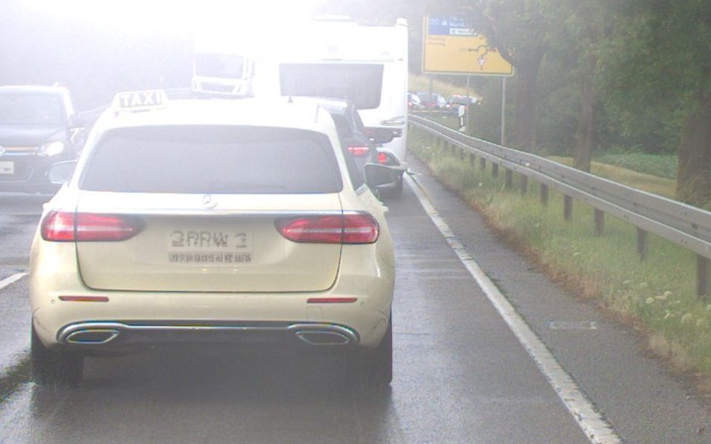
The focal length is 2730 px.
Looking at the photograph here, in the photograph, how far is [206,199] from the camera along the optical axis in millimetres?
12931

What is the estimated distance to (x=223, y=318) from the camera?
42.2ft

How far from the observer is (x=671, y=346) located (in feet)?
53.0

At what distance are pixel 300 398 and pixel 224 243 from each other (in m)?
0.83

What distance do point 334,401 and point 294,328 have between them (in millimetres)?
636

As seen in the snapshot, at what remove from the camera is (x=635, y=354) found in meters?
15.9

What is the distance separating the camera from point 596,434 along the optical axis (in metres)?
12.1

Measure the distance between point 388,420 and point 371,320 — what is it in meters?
0.49

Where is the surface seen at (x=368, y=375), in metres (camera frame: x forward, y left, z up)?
(12.97, -0.06, -0.72)

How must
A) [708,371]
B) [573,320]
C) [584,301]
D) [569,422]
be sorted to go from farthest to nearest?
[584,301]
[573,320]
[708,371]
[569,422]

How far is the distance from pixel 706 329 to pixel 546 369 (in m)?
1.44

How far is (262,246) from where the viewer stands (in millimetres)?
12994

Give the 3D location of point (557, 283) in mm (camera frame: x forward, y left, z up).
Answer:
(21769, -1610, -492)

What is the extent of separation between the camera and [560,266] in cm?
2379

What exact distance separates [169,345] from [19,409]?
2.52 feet

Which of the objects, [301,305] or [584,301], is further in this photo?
[584,301]

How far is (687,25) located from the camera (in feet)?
134

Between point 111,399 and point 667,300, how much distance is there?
5.65 meters

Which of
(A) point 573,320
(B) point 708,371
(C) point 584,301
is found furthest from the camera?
(C) point 584,301

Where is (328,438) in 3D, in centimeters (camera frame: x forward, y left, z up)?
(1255, 13, -98)

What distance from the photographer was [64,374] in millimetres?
13741

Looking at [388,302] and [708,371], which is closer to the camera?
[388,302]

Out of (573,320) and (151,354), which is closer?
(151,354)
